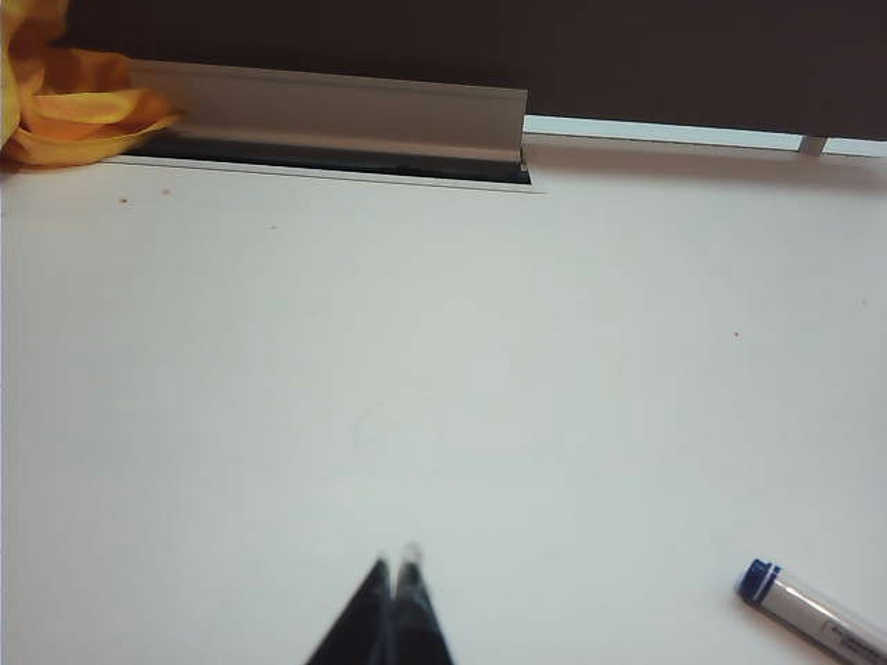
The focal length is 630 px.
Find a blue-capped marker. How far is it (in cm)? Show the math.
Location: (768, 589)
Endpoints: (806, 634), (826, 600)
Size in the image = sqrt((826 - 806)**2 + (634 - 600)**2) = 39 px
Real size ~ 1.4 cm
Distance = focal length * real size / size in the image = 630 * 1.4 / 39 = 22.6 cm
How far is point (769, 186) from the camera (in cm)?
59.4
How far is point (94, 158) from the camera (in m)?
0.520
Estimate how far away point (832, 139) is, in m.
0.666
